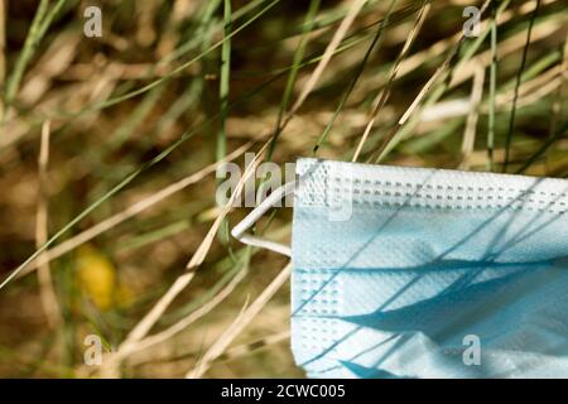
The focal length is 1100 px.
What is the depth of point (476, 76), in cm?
32.9
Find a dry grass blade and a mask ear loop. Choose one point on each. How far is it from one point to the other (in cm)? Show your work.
Dry grass blade: pixel (130, 212), depth ~ 32.8 cm
Mask ear loop: pixel (255, 219), depth ~ 29.0 cm
Difference across the image ~ 3.8 cm
Depth difference = 32.8 - 29.0 = 3.8 cm
Total distance = sqrt(difference across the image**2 + depth difference**2) = sqrt(3.8**2 + 3.8**2) = 5.4 cm
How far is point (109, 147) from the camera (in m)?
0.35
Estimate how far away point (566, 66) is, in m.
0.33
